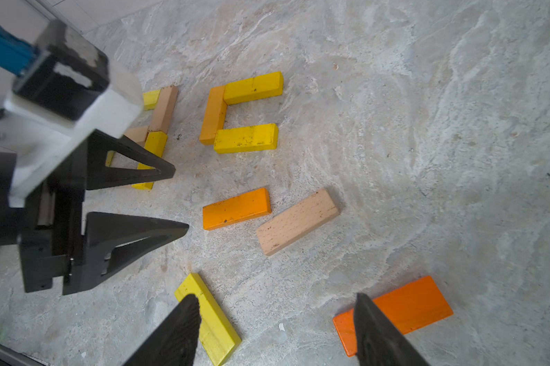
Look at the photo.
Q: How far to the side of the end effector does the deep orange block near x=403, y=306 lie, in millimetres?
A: 108 right
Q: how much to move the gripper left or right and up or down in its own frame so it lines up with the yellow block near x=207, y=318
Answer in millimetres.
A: 70 left; 152 down
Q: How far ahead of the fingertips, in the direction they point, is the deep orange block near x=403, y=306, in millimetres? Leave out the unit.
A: 65
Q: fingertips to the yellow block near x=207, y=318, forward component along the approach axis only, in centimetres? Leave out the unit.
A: 9.3
